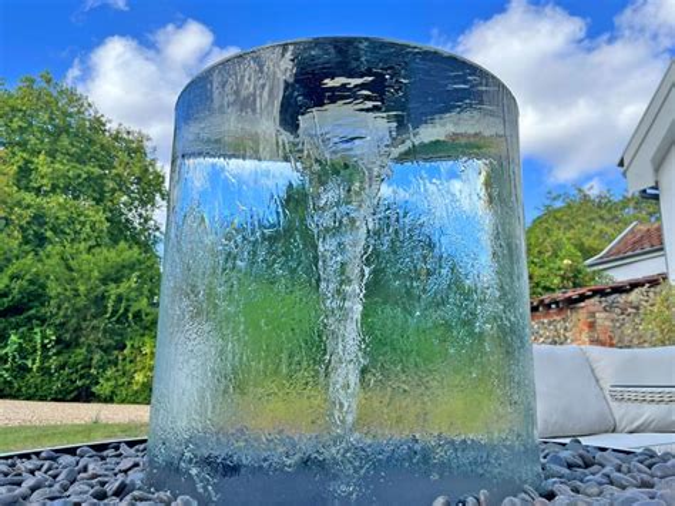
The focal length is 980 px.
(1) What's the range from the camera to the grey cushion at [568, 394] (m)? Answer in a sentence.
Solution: The camera's distance to the grey cushion at [568, 394] comes out to 4.82 metres.
